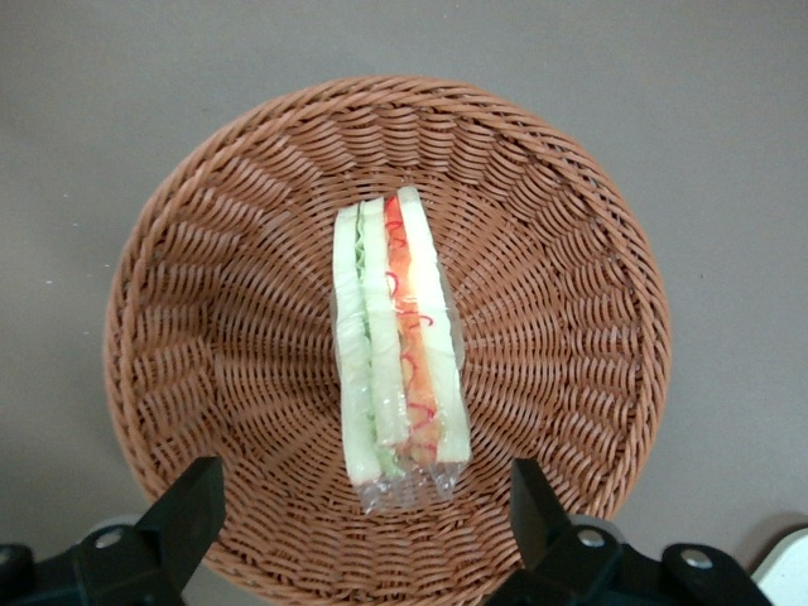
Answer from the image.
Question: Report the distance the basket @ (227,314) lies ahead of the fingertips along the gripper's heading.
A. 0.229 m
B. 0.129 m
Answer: B

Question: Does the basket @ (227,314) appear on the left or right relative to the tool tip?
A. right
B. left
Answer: B

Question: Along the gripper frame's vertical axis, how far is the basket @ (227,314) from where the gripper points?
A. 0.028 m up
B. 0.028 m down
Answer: A

